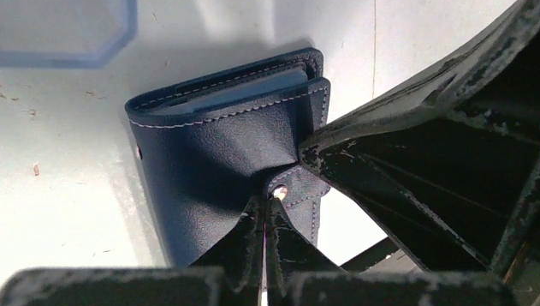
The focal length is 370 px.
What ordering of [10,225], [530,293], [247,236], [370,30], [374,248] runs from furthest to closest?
[374,248]
[370,30]
[10,225]
[247,236]
[530,293]

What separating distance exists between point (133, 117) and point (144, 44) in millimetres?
23

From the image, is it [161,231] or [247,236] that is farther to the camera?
[161,231]

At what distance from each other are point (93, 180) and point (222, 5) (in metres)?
0.074

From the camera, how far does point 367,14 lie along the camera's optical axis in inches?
5.75

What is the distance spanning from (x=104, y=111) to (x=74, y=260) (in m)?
0.065

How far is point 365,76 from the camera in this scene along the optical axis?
0.164 meters

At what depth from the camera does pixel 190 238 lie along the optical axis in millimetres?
153

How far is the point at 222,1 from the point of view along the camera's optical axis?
11.7cm

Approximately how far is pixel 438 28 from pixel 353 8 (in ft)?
0.176

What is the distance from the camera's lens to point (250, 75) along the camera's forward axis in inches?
5.27

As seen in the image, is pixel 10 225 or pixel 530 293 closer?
pixel 530 293

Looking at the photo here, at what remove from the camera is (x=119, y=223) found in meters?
0.144

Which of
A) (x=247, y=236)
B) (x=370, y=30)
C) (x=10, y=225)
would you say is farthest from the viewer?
(x=370, y=30)

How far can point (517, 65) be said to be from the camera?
2.50 inches

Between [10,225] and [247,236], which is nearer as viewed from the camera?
[247,236]

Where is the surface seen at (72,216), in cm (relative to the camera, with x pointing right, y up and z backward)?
(-7.2, -2.3, -13.2)

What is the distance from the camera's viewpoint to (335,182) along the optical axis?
14.0 cm

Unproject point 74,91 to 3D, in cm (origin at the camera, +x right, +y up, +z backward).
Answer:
(-5.9, 1.8, -11.0)

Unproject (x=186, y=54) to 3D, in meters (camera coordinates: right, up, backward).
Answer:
(-0.027, 0.032, -0.121)

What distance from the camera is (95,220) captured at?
13.8cm

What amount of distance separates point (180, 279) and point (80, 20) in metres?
0.094

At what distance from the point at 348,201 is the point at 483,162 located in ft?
0.409
